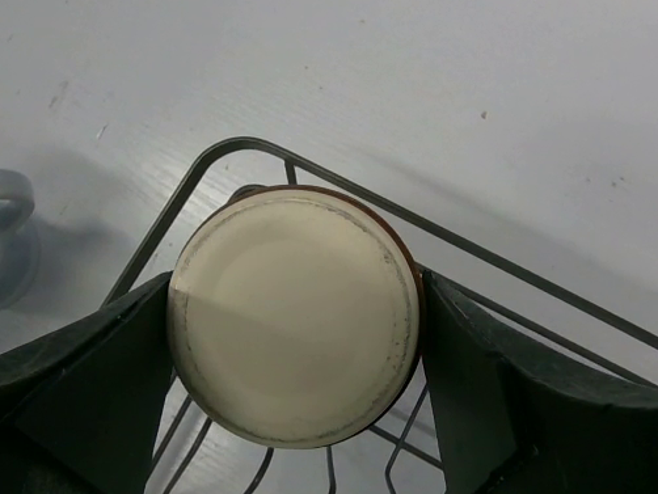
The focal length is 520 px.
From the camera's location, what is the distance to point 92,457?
0.094 meters

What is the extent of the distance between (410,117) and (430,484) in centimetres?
20.0

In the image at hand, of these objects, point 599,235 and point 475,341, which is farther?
point 599,235

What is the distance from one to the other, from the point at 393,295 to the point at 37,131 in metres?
0.279

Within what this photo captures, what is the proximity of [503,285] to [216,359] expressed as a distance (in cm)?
20.0

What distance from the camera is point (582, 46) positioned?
299 millimetres

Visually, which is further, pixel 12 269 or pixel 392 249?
pixel 12 269

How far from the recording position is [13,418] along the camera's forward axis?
0.228ft

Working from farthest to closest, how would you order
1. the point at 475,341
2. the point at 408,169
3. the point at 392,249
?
the point at 408,169 > the point at 392,249 > the point at 475,341

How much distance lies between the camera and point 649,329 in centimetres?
27.8

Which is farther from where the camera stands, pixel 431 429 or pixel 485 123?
pixel 485 123

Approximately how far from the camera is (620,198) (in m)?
0.287

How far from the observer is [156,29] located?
312 millimetres

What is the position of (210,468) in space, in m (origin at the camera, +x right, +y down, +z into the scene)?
(-0.063, 0.118, 0.276)

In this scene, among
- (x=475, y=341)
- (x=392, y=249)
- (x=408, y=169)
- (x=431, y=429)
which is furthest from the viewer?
(x=408, y=169)

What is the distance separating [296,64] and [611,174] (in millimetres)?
192

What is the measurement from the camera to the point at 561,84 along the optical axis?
0.297m

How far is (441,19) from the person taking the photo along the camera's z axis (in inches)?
12.02

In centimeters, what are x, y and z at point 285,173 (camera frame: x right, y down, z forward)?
(-2.6, -4.3, 29.7)

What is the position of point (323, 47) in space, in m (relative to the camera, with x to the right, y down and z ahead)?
(-0.004, -0.121, 0.306)

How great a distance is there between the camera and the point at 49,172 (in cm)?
30.3

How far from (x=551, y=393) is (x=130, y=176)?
28.1cm

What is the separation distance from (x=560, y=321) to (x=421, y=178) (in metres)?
0.108
